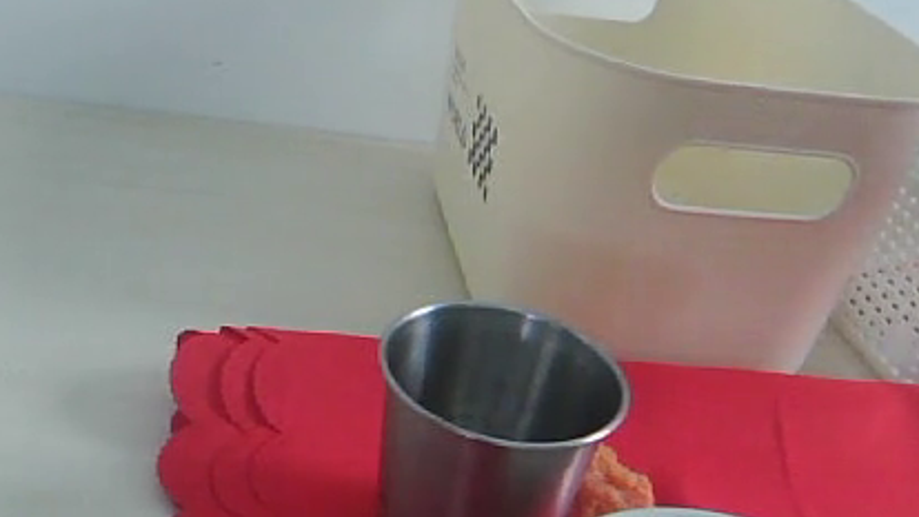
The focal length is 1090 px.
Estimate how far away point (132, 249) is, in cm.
52.1
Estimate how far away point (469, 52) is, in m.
0.52
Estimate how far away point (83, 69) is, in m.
0.64
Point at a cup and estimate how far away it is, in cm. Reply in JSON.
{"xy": [502, 400], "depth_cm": 35.8}
